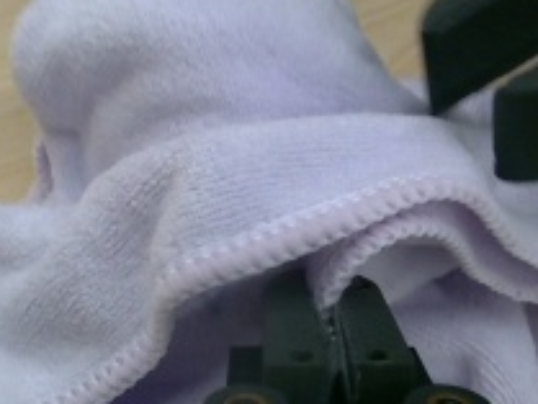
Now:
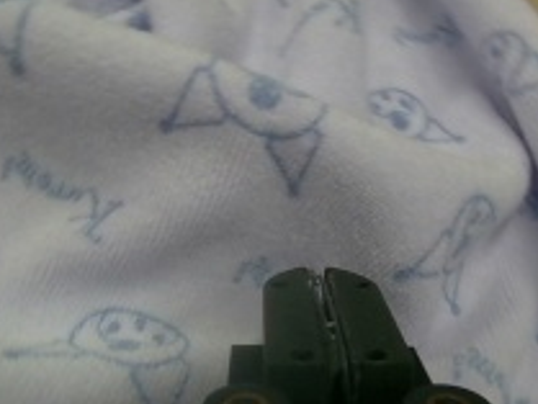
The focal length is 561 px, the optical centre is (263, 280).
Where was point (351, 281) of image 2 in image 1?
on the gripper
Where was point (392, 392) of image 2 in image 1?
on the gripper
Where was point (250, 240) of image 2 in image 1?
out of view
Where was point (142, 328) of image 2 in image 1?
out of view
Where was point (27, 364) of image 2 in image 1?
out of view
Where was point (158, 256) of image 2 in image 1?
out of view
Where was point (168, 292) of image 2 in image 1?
out of view
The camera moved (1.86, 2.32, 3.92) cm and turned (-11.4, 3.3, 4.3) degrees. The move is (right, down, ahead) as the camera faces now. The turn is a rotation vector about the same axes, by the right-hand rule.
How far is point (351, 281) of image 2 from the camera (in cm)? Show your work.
In image 1: it moves with the camera, so can't triangulate
Estimated depth ≈ 10.1 cm
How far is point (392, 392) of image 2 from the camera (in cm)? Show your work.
In image 1: it moves with the camera, so can't triangulate
Estimated depth ≈ 7.7 cm
